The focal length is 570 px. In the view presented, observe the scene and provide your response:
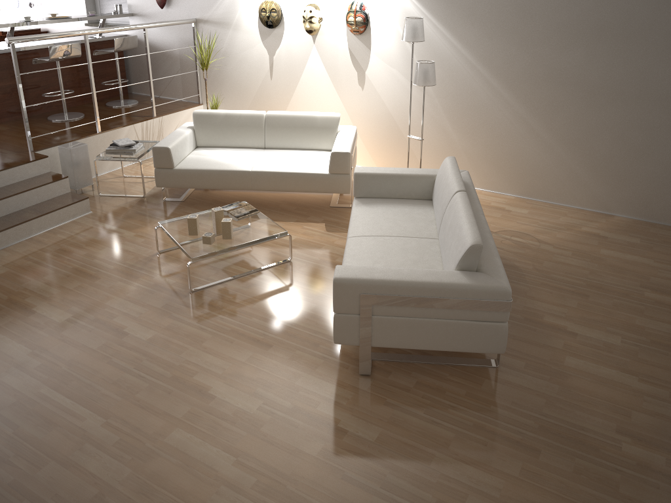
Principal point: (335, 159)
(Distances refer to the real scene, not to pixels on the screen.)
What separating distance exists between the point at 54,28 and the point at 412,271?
7.40m

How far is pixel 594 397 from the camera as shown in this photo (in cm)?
292

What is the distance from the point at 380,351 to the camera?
3.27 m

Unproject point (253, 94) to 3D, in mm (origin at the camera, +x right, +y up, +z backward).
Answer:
(-971, 769, -6775)

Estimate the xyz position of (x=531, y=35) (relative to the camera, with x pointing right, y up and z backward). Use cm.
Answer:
(170, 109, -500)

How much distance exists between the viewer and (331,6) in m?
5.92

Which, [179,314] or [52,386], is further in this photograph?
[179,314]

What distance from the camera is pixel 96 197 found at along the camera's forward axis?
5.47 metres

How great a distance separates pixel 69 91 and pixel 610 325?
20.8 ft

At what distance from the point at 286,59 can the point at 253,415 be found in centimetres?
430

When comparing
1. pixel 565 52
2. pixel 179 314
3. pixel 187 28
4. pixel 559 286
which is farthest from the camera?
pixel 187 28

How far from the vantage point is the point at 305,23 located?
19.7 feet

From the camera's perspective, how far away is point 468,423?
2.75m

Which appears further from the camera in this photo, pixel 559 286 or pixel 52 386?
pixel 559 286

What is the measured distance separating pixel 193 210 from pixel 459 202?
2666 millimetres

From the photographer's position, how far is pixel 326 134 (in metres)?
5.53

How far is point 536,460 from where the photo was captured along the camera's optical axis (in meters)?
2.55

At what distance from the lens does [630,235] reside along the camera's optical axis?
4677 mm

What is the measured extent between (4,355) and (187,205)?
2.22m

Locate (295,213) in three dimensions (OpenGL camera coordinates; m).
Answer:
(-0.36, -0.48, -5.11)

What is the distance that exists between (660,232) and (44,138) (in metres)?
5.76

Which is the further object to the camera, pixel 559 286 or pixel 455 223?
pixel 559 286

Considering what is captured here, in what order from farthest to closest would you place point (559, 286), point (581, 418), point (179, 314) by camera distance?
point (559, 286)
point (179, 314)
point (581, 418)
